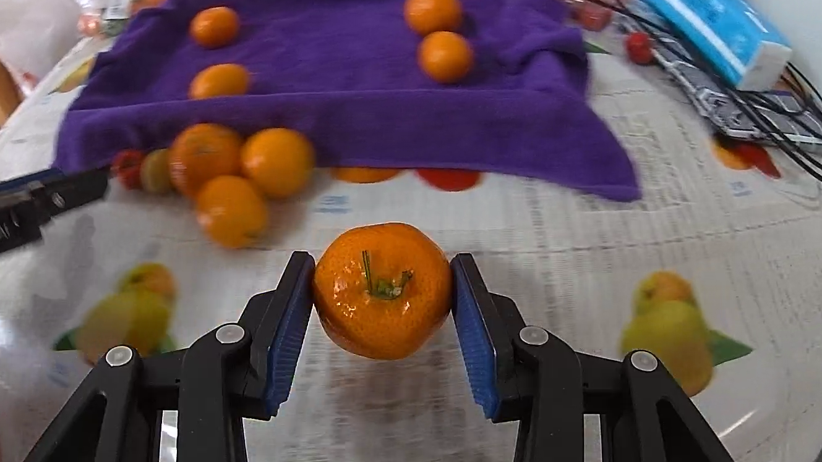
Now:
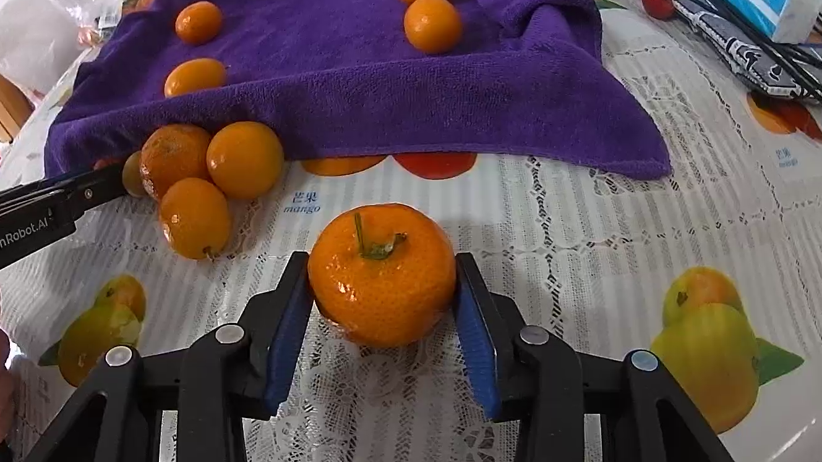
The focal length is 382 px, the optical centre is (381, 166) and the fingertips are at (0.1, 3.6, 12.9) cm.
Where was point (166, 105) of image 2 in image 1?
[197, 105]
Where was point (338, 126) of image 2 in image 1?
[362, 140]
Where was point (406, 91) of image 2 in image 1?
[423, 116]
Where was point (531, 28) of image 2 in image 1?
[533, 69]
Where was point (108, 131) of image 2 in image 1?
[132, 124]
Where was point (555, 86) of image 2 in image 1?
[551, 121]
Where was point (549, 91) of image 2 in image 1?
[546, 124]
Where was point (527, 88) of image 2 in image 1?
[528, 121]
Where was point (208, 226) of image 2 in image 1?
[247, 219]
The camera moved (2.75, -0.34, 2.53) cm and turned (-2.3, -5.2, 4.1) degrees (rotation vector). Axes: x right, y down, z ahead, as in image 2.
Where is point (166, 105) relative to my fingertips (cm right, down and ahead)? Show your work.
Same point in image 1: (197, 105)
Lens distortion: too large to triangulate
Depth by eye ≈ 17.1 cm
Right of the camera ≈ -10.9 cm
Down from the camera ≈ -3.1 cm
Offset = (right, down, depth) - fingertips = (-10.9, -3.1, 17.1) - (0.1, 3.6, 12.9) = (-11.0, -6.7, 4.2) cm
Between the fingers? no
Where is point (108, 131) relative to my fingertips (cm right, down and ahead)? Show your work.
Same point in image 1: (132, 124)
Lens distortion: too large to triangulate
Depth by eye ≈ 18.0 cm
Right of the camera ≈ -15.8 cm
Down from the camera ≈ -2.0 cm
Offset = (right, down, depth) - fingertips = (-15.8, -2.0, 18.0) - (0.1, 3.6, 12.9) = (-15.9, -5.6, 5.1) cm
Between the fingers? no
